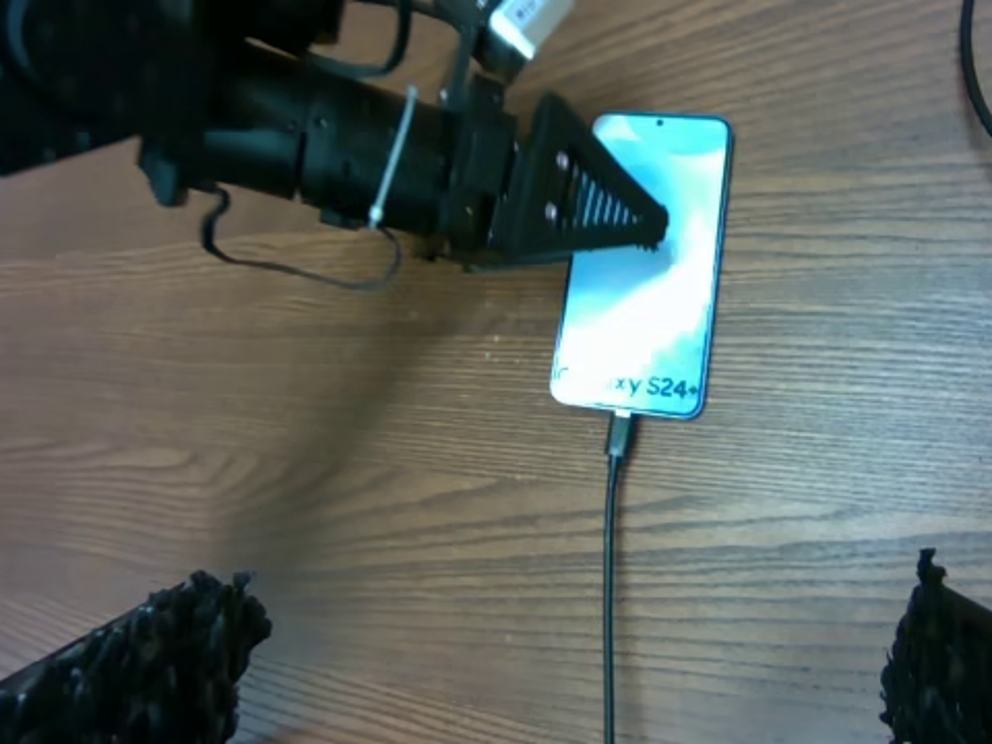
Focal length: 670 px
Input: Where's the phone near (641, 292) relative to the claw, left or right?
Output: right
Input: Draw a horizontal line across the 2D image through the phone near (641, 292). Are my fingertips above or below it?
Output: below
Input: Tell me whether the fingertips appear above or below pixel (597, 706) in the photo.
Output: above
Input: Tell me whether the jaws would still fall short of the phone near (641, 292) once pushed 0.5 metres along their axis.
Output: nope
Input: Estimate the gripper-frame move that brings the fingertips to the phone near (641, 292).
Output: right by 0.031 metres; down by 0.037 metres; forward by 0.260 metres
